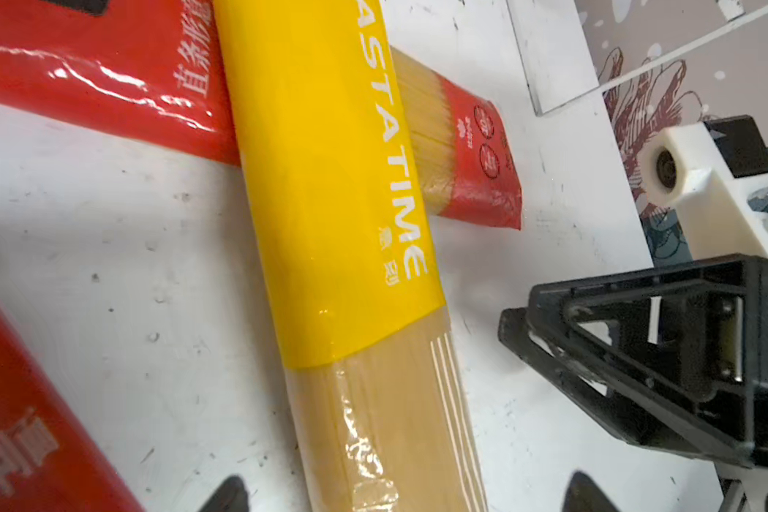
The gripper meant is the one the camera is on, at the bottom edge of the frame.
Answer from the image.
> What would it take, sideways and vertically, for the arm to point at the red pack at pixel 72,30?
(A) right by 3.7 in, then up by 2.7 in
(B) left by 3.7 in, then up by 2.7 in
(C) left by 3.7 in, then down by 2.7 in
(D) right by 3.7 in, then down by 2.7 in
(B) left by 3.7 in, then up by 2.7 in
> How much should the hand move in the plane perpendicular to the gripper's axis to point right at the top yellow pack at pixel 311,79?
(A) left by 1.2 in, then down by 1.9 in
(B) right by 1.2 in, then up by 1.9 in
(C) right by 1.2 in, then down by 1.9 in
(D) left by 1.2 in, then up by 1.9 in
(D) left by 1.2 in, then up by 1.9 in
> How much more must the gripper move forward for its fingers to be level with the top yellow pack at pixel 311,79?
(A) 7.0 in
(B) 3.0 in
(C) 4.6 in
(C) 4.6 in
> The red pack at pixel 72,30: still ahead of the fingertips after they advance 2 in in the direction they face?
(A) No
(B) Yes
(B) Yes
